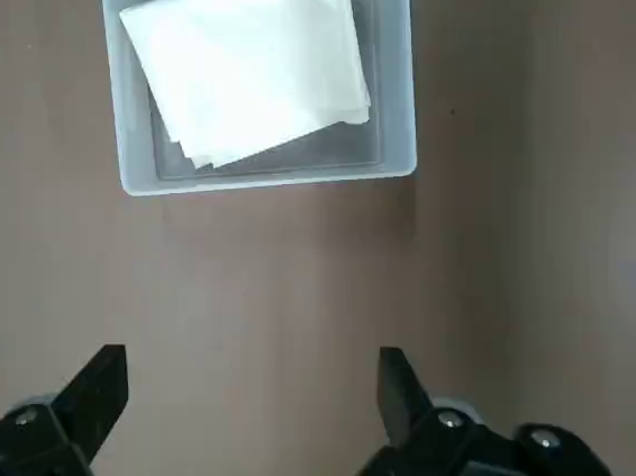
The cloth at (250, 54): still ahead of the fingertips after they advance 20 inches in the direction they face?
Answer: No
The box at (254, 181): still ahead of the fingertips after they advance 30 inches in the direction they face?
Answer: No
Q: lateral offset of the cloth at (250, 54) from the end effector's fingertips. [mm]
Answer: 29 millimetres to the left or so.
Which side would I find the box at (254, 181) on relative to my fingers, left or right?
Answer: Looks like left.
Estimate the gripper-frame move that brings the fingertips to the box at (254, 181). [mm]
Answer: The gripper should go 25 millimetres to the left, 43 millimetres up and 350 millimetres forward.
